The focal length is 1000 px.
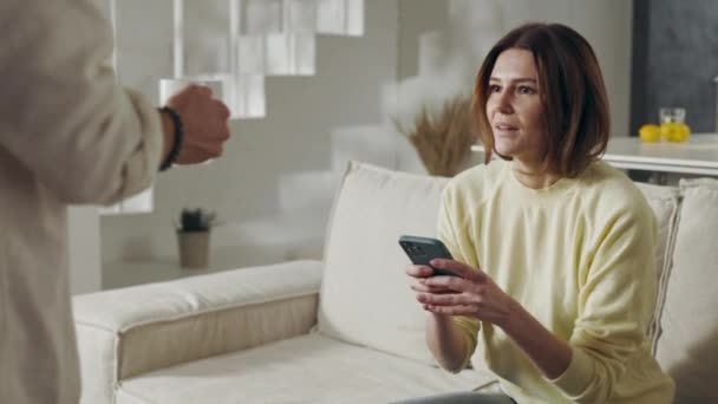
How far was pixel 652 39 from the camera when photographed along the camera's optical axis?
5555 mm

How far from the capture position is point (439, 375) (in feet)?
7.61

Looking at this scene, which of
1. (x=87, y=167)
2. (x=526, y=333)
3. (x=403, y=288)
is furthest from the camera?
(x=403, y=288)

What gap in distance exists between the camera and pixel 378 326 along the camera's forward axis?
8.08 feet

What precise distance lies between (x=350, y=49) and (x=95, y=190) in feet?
15.2

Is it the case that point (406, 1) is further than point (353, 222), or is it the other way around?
point (406, 1)

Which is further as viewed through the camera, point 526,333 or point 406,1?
point 406,1

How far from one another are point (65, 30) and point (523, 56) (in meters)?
0.92

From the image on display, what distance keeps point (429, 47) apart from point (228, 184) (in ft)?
5.05

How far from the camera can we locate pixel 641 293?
1618mm

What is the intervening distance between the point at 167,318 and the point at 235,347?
22 centimetres

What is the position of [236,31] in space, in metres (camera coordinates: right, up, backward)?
(-0.57, 0.80, -4.68)

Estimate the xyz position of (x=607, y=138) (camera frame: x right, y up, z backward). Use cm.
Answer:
(42, 11, -170)

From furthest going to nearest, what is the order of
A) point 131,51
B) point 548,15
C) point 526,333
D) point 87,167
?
point 548,15, point 131,51, point 526,333, point 87,167

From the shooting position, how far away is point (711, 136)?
4.32 meters

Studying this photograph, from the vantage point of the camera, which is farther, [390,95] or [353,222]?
[390,95]

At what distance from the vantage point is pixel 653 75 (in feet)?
18.2

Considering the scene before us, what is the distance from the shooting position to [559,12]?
5375 millimetres

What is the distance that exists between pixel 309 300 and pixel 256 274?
0.17m

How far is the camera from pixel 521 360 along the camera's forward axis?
1.71 metres

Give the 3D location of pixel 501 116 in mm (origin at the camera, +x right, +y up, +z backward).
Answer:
(244, 147, -1718)

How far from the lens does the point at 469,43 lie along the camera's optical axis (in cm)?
561

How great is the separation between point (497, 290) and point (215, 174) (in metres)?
3.56
